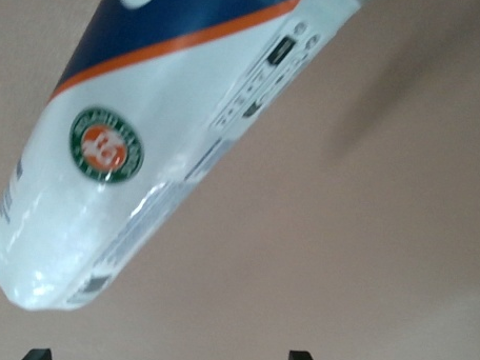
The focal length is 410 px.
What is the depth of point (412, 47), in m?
0.188
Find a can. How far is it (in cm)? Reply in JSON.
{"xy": [188, 47], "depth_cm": 12.2}
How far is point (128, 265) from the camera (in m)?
0.293
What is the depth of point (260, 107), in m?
0.145
